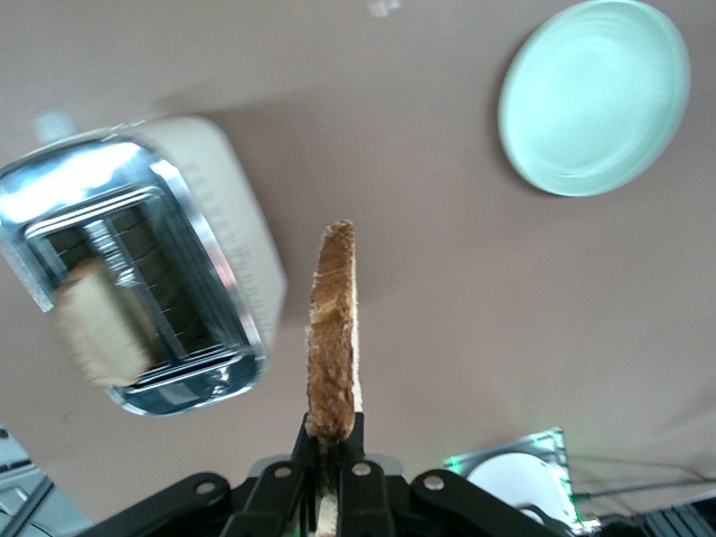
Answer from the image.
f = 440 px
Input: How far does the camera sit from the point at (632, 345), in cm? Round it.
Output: 63 cm.
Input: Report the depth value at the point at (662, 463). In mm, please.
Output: 731 mm.
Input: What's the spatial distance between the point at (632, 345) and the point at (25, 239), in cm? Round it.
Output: 73 cm.
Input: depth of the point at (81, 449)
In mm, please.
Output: 640 mm.
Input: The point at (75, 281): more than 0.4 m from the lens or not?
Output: No.
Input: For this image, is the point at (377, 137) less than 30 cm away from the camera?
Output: No.
